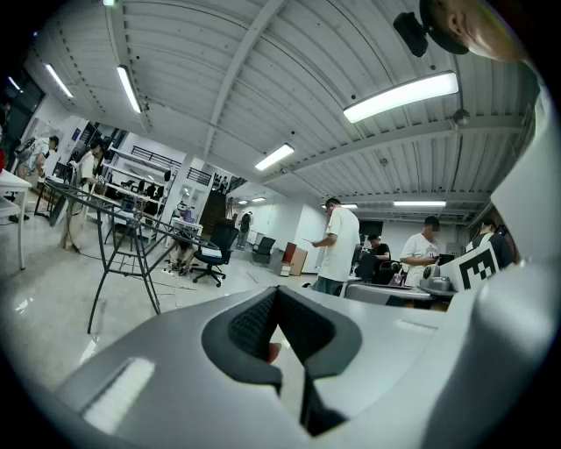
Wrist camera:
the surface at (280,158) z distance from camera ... 235 centimetres.
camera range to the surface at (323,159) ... 237 centimetres.
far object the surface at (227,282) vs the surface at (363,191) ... The surface at (363,191).
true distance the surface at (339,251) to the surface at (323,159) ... 189 centimetres.
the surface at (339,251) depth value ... 128 centimetres.
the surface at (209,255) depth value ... 199 centimetres.
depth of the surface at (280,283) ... 300 centimetres.
